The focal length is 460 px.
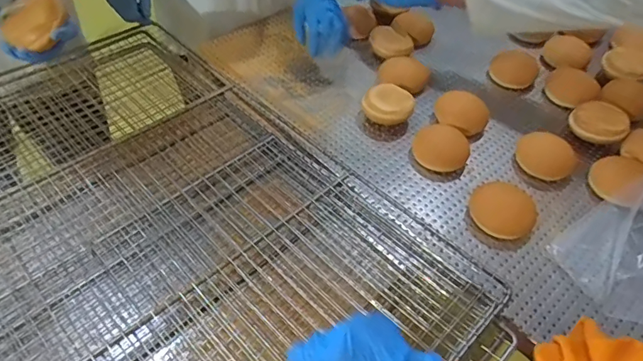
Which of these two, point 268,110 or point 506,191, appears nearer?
point 506,191

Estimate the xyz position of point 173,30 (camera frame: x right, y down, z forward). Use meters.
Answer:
(-0.352, -0.358, 1.089)

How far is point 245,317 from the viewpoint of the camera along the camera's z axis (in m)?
0.59

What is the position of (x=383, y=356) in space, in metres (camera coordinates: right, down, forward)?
(0.050, 0.142, 0.371)

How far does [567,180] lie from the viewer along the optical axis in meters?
0.79

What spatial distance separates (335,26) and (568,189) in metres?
0.52

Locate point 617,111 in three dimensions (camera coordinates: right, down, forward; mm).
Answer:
(532, -124, 825)

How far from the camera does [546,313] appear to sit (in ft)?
2.02

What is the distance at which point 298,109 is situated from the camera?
0.89 metres

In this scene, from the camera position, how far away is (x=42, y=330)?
55.5 centimetres

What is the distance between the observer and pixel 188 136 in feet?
2.62

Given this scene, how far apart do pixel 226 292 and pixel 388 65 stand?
554 mm

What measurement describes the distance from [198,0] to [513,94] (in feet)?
2.32

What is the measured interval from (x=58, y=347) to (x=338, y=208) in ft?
1.32

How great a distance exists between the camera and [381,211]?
715 mm

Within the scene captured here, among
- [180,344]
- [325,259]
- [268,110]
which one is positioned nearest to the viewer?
[180,344]

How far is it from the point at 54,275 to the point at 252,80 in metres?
0.51

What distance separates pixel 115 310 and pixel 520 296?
1.759 ft

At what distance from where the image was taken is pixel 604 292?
0.65 meters

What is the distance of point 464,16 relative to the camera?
0.95 metres

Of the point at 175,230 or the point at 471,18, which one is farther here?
the point at 471,18

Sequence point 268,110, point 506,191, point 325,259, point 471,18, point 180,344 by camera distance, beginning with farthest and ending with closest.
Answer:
point 471,18 → point 268,110 → point 506,191 → point 325,259 → point 180,344
